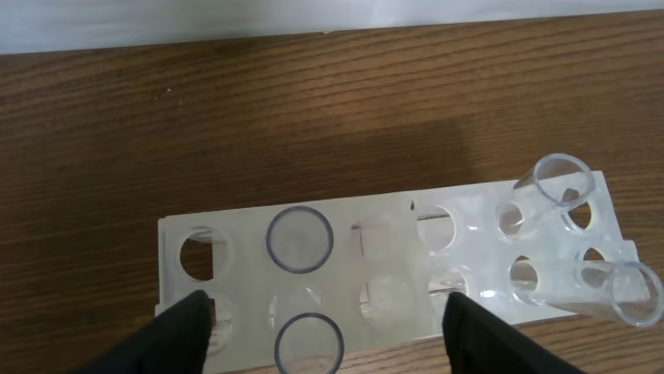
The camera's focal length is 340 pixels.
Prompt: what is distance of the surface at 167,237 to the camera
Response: 12.0 cm

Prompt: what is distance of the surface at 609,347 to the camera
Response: 21.4 cm

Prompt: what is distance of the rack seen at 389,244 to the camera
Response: 12.5 cm

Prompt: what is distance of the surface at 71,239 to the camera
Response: 19.8 cm

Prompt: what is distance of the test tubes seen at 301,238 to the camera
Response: 12.2 cm

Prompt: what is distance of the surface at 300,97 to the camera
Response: 23.3 cm

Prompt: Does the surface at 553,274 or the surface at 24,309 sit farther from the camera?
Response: the surface at 24,309

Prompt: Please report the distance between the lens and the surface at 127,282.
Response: 19.5 cm

